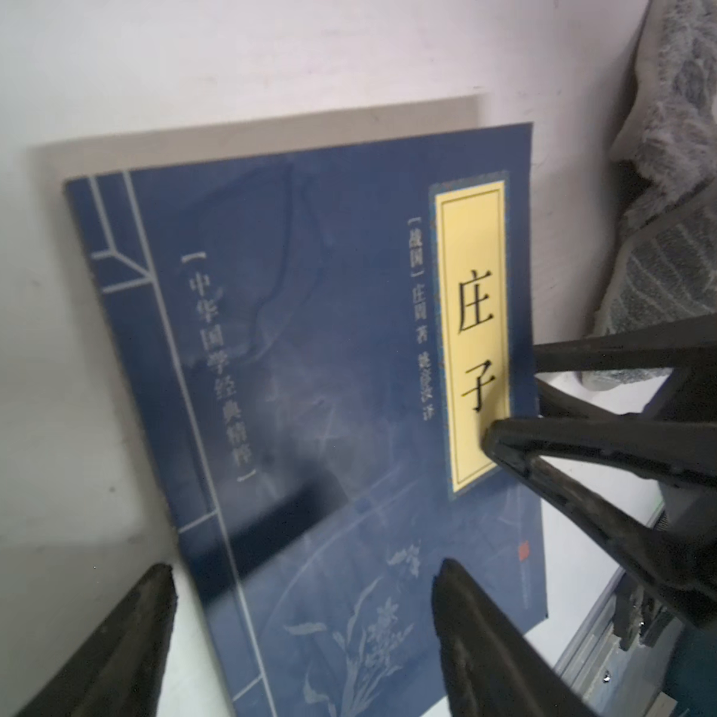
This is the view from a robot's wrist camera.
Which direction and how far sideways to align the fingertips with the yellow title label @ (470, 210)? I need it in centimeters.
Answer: Right by 4.9 centimeters.
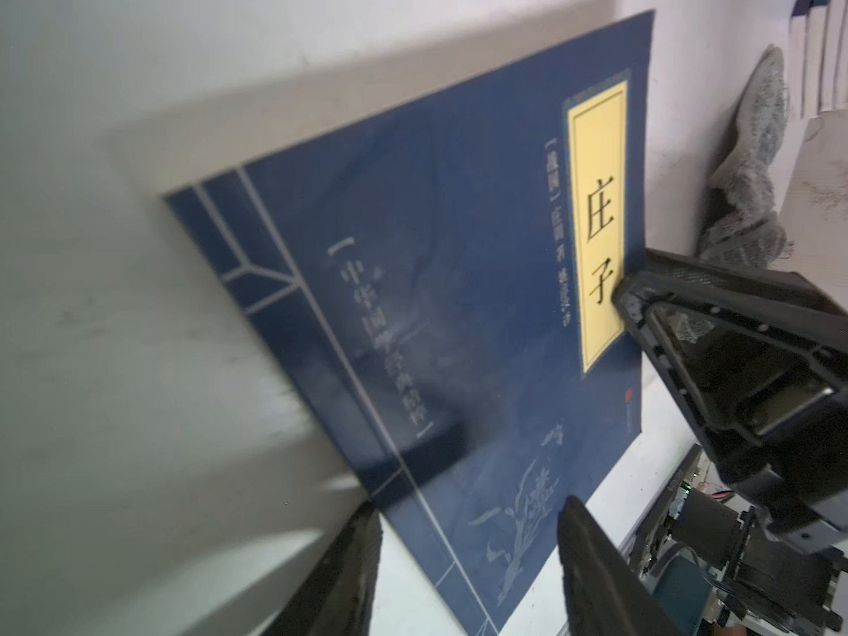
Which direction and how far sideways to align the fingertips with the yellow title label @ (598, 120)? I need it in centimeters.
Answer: Right by 3.6 centimeters.
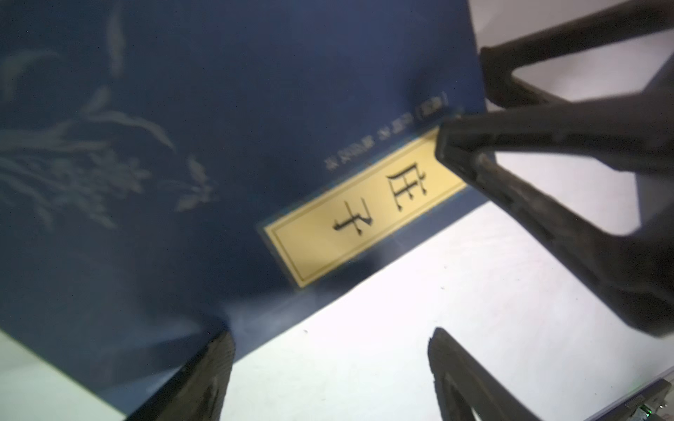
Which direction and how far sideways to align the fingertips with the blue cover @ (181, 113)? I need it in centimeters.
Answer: Left by 4.5 centimeters.
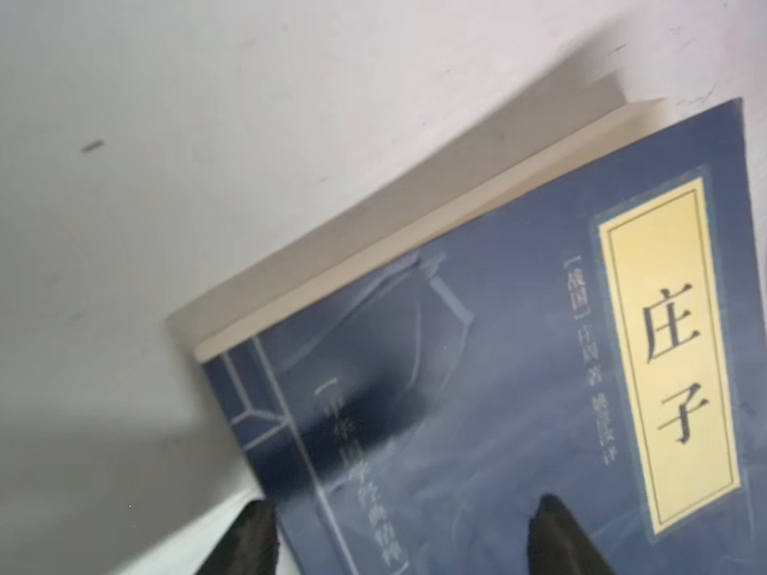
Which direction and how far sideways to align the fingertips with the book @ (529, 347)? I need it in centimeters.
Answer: Right by 2.7 centimeters.
